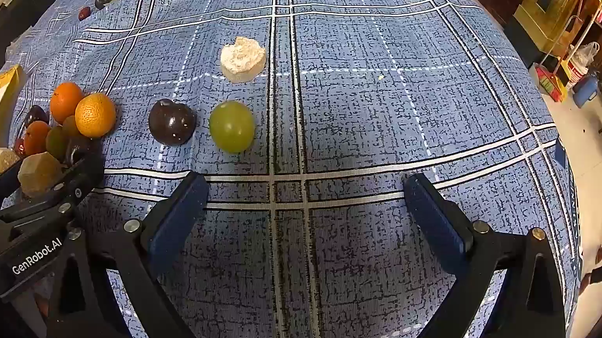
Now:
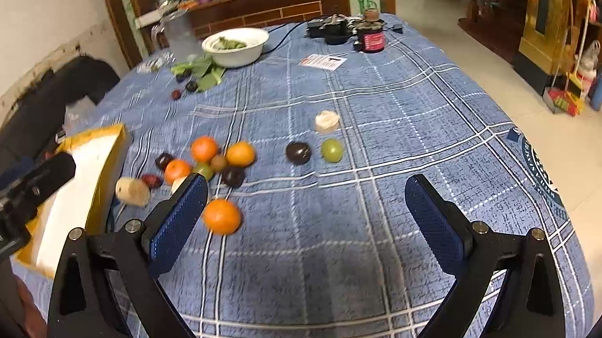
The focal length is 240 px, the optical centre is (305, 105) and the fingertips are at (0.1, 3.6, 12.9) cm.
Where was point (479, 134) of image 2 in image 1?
[518, 138]
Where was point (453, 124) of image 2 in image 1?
[477, 104]
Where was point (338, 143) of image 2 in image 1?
[248, 109]
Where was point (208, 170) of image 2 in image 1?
[60, 137]
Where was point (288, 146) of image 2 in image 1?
[153, 109]
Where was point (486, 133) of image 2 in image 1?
[529, 138]
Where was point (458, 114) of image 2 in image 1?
[486, 85]
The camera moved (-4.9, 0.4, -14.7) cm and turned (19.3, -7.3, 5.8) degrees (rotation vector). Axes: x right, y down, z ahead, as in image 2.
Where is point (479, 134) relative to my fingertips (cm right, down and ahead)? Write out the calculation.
In image 1: (518, 138)
Lens distortion: too large to triangulate
Estimated depth ~ 22.9 cm
Right of the camera ~ 20.7 cm
Down from the camera ~ 3.5 cm
Offset = (right, down, depth) - fingertips = (20.7, 3.5, 22.9) - (0.1, 3.6, 12.9) = (20.6, -0.1, 10.0) cm
Between the fingers? no
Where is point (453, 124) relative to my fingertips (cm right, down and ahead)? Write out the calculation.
In image 1: (477, 104)
Lens distortion: large, but it has little effect on this depth
With the camera's turn undone = (477, 104) rotated by (-19.3, 7.3, -5.8) degrees = (542, 170)
Parallax in x = 542 - 453 = 89 px
Pixels from centre = 542 - 305 = 237 px
Depth = (focal length * move right - pixels from centre * move ahead) / parallax = (240 * (-4.9) - 237 * (-14.7)) / 89 = (-1176 - (-3483.9)) / 89 = 2307.9 / 89 = 25.9 cm
Right of the camera ~ 18.5 cm
Down from the camera ~ 2.4 cm
Offset = (right, down, depth) - fingertips = (18.5, 2.4, 25.9) - (0.1, 3.6, 12.9) = (18.4, -1.2, 13.0) cm
Between the fingers? no
